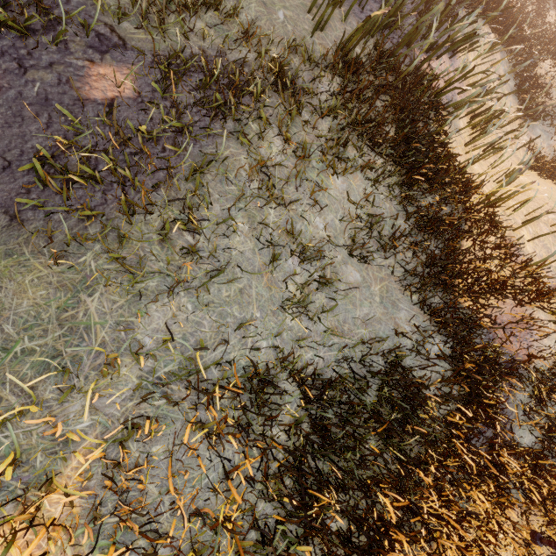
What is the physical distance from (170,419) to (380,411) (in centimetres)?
308

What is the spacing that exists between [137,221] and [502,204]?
8.84 m

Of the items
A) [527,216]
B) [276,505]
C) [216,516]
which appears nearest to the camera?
[216,516]

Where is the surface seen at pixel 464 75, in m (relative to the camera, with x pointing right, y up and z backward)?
(4.29, 4.66, -6.46)

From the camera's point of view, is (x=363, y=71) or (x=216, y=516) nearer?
(x=216, y=516)

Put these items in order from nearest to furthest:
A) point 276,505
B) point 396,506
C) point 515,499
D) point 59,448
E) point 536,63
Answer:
point 59,448
point 276,505
point 396,506
point 515,499
point 536,63

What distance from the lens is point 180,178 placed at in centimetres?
322

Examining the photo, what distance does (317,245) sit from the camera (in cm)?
434

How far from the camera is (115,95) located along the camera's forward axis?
3.36 m

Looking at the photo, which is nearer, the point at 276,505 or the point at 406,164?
the point at 276,505

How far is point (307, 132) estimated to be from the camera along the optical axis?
4.51 meters

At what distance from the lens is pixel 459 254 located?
5.88 metres

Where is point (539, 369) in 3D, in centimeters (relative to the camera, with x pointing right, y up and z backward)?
(506, -177, -542)

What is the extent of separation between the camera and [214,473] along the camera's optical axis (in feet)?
9.03

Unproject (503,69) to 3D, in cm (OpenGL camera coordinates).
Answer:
(848, 782, -1053)

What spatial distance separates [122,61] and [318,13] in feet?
13.7

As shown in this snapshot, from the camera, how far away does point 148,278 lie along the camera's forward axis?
289cm

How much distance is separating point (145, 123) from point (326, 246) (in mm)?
2954

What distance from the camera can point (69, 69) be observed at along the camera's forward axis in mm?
3236

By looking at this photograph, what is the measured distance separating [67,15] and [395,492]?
295 inches

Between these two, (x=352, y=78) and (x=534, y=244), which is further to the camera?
(x=534, y=244)

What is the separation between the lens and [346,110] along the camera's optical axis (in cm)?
472

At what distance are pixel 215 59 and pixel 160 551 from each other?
539 centimetres
